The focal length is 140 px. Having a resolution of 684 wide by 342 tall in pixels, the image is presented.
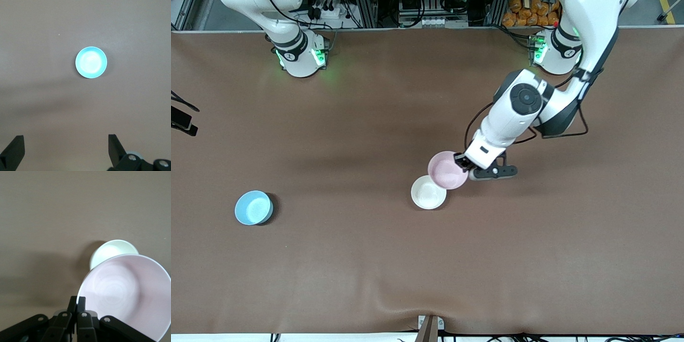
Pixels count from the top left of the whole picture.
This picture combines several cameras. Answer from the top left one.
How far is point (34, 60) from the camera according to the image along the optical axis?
0.584m

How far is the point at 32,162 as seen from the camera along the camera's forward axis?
0.668 meters

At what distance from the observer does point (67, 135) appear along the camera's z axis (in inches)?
25.44

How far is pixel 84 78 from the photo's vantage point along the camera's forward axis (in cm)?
60.3

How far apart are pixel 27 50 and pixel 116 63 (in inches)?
14.66

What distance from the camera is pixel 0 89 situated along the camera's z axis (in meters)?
0.602

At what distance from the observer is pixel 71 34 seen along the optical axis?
569 millimetres

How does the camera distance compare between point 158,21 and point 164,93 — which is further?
point 164,93

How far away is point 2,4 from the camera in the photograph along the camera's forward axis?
54.2 cm

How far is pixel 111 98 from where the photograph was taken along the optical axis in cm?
61.9

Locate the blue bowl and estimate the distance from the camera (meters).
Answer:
(91, 62), 0.583 meters

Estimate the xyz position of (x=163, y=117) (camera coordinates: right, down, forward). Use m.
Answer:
(0.337, 0.141, 0.639)

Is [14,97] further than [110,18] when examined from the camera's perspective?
Yes

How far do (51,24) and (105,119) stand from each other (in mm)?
460

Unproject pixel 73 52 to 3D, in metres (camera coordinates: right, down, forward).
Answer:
(-0.049, -0.134, 0.582)

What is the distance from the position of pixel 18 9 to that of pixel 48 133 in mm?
537

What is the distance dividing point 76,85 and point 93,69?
99 mm
